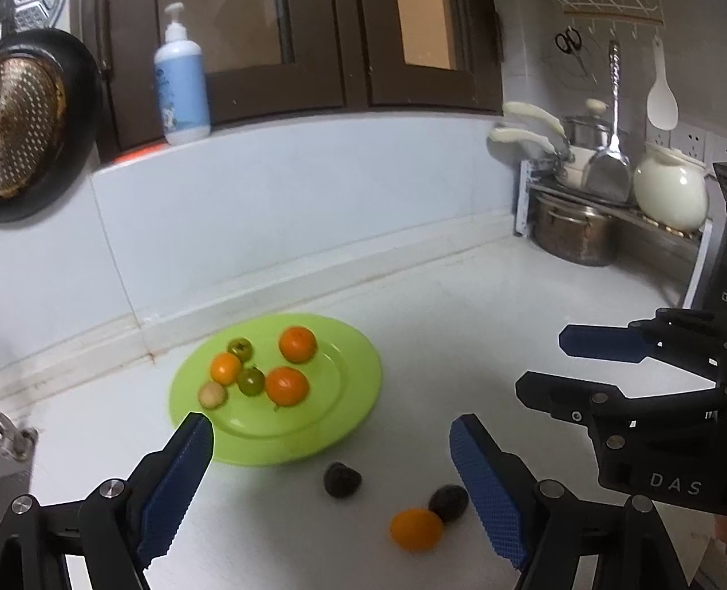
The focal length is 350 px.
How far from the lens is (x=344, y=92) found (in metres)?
0.483

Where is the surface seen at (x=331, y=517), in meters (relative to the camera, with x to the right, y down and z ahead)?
(-0.021, 0.163, 0.220)

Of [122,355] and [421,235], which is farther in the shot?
[421,235]

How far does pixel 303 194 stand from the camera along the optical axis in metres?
0.448

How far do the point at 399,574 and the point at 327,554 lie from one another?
0.171ft

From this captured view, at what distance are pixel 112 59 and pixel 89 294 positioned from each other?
310 mm

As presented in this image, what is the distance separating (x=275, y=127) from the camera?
0.391 meters

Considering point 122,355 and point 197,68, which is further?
point 122,355

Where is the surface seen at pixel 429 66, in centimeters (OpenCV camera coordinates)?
(12.9, -42.4, 54.3)

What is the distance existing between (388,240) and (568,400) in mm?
450

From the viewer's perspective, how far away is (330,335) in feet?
1.302

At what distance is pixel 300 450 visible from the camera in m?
0.257

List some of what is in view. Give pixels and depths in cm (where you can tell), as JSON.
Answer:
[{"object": "dark fruit", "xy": [342, 479], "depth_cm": 22.9}, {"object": "green plate", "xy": [336, 422], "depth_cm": 28.5}, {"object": "white kettle", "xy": [671, 191]}, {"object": "pan", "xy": [14, 125]}, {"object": "orange fruit", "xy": [416, 529], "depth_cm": 18.7}, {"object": "soap bottle", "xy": [180, 85], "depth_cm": 31.0}]

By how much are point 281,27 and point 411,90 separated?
0.243 meters

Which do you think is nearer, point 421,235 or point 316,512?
point 316,512

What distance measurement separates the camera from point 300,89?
445 millimetres

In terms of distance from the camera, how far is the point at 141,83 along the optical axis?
32.2cm

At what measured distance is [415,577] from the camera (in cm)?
17.5
